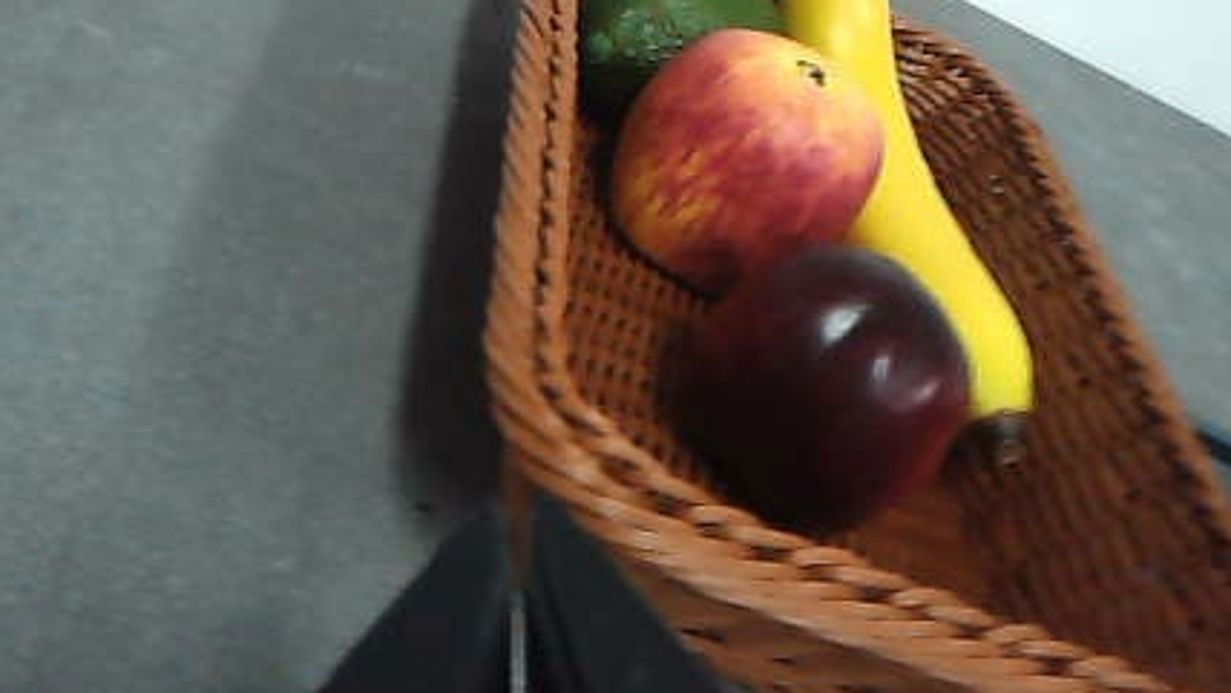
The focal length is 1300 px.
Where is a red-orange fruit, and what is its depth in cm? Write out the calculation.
Position in the image: (740, 153)
Edge pixels: (662, 267), (820, 67)
Apparent span = √((820 − 662)² + (267 − 67)²) = 255 px
Real span ≈ 6.9 cm
Distance = focal length × real span / apparent span = 1300 × 6.9 / 255 = 35.2 cm
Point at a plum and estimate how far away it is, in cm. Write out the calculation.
Position in the image: (835, 381)
Edge pixels: (723, 478), (930, 299)
Apparent span = √((930 − 723)² + (478 − 299)²) = 274 px
Real span ≈ 6.3 cm
Distance = focal length × real span / apparent span = 1300 × 6.3 / 274 = 29.9 cm
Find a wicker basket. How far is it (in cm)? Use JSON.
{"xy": [573, 398], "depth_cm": 22.9}
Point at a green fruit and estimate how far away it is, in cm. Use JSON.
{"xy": [665, 18], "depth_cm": 39.1}
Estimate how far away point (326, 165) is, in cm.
35.5
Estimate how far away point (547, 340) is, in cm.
23.7
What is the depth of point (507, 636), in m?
0.105
